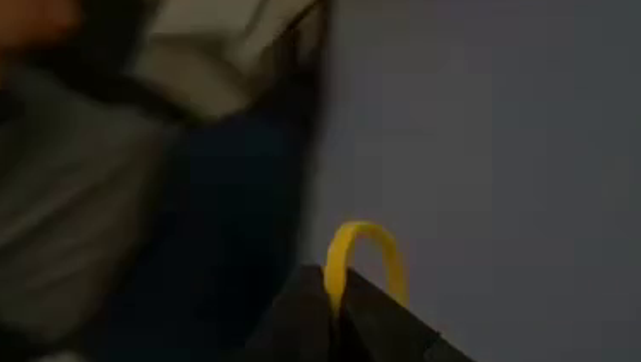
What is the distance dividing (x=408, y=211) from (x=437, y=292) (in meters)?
0.05

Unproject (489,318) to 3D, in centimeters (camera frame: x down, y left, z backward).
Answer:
(6.8, -8.3, -28.1)

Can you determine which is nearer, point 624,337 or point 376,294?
point 376,294

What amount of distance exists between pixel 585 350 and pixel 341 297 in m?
0.20

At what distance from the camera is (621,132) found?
28.5 centimetres

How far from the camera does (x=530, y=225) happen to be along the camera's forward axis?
0.953 ft

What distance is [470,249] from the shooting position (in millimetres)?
303

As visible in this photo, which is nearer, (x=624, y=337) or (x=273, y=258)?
(x=624, y=337)

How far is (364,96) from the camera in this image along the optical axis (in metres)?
0.40

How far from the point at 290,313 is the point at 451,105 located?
0.29m

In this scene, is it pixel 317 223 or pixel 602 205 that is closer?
pixel 602 205

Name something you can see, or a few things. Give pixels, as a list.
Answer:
- yellow band [364, 249]

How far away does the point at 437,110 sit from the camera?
1.171ft

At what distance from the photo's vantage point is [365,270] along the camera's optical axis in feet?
1.10

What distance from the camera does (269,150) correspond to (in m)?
0.43

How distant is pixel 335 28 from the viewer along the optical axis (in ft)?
1.48

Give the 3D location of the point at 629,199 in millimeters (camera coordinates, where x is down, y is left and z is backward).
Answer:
(9, -143, -269)

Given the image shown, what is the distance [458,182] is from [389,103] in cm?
8.4
